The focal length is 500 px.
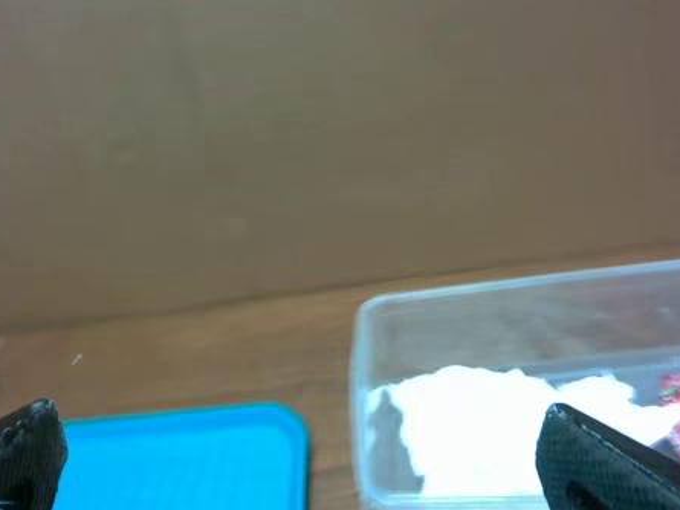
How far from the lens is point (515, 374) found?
448 millimetres

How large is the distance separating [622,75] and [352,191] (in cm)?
29.1

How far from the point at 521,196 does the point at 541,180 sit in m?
0.026

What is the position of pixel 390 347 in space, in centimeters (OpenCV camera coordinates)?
(4.4, 8.2, 44.6)

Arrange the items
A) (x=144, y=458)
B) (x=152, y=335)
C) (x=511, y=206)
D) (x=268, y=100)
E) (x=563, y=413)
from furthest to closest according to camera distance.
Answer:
(x=152, y=335), (x=511, y=206), (x=268, y=100), (x=144, y=458), (x=563, y=413)

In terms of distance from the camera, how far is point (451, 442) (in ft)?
1.308

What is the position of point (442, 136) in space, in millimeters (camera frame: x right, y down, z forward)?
(108, -126, 536)

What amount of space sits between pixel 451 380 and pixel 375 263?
20.7 cm

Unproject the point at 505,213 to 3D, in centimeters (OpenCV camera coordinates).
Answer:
(18.7, -4.8, 58.2)

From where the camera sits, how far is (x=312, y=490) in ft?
1.326

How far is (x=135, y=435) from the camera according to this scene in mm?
480

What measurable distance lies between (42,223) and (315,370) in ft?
1.295

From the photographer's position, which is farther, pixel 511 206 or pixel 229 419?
pixel 511 206

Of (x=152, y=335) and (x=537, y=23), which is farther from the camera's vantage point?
(x=152, y=335)

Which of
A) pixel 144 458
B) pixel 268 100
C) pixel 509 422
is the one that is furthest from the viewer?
pixel 268 100

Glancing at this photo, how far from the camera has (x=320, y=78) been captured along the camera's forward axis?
19.92 inches

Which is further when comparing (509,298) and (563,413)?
(509,298)

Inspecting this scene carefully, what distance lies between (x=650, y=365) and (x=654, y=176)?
0.225m

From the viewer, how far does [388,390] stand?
0.456 metres

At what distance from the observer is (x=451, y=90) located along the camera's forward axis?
512 millimetres

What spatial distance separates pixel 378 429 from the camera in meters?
0.434

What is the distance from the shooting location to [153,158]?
1.809 feet

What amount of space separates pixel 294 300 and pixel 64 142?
1.090 feet
